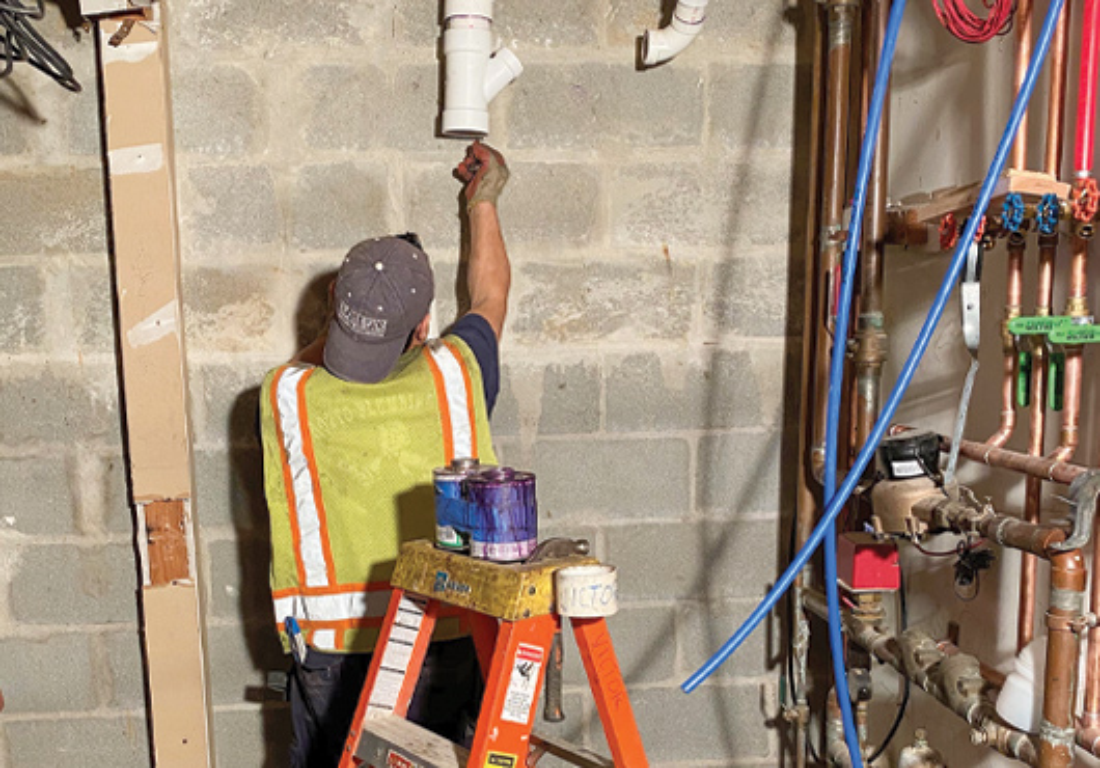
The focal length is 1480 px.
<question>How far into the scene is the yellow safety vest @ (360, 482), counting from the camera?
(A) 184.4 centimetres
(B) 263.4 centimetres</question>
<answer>(B) 263.4 centimetres</answer>
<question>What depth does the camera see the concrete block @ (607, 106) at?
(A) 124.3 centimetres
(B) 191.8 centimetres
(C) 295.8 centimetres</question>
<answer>(C) 295.8 centimetres</answer>
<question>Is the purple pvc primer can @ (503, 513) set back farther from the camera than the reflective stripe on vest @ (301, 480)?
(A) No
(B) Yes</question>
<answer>(A) No</answer>
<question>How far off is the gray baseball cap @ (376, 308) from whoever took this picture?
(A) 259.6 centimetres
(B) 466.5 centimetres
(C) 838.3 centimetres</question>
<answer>(A) 259.6 centimetres</answer>
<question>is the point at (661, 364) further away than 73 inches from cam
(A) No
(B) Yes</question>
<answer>(B) Yes</answer>
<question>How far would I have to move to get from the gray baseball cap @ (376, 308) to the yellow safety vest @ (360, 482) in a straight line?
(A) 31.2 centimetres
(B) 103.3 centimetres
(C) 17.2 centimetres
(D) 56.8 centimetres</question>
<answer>(A) 31.2 centimetres</answer>
